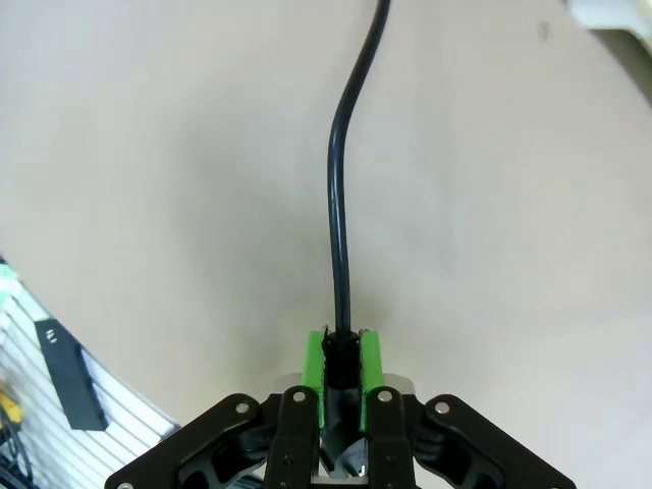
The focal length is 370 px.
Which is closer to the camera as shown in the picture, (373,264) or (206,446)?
(206,446)

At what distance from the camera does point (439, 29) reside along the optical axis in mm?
184

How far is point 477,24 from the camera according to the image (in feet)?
0.60

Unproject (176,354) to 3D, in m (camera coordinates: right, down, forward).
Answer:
(-0.092, 0.061, 0.208)

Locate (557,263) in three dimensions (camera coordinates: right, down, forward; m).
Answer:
(0.147, 0.006, 0.204)

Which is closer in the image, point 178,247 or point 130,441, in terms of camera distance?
point 178,247

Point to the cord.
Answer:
(336, 214)

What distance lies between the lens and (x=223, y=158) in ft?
0.64

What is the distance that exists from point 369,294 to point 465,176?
0.09m

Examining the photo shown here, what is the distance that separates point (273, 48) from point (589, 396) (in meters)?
0.33

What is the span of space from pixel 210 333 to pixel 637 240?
0.30 m

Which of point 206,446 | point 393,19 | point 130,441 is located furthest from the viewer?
point 130,441

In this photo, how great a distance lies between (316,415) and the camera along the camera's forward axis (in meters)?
0.09

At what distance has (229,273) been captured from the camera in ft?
0.66

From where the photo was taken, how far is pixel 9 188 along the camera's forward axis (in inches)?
7.61

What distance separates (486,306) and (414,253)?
0.187 feet

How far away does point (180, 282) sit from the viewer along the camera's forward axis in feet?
0.67

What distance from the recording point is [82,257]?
20.0 centimetres
